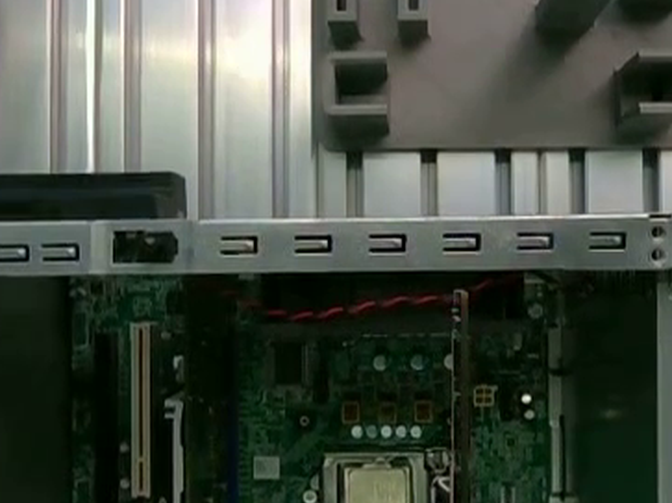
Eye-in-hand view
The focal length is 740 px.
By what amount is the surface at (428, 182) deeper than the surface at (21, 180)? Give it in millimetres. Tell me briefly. It's 121 mm farther away.
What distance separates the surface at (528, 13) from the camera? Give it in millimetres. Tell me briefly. It's 381 mm away.
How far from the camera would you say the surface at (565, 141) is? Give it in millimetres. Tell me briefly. The surface at (565, 141) sits about 377 mm away.
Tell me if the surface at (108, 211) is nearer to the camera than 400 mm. yes
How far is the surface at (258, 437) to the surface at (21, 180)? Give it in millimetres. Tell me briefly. Somewhere around 176 mm.
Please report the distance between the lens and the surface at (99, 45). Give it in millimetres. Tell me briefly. It's roughly 405 mm from the lens.
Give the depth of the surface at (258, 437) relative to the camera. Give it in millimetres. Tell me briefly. 377 mm.
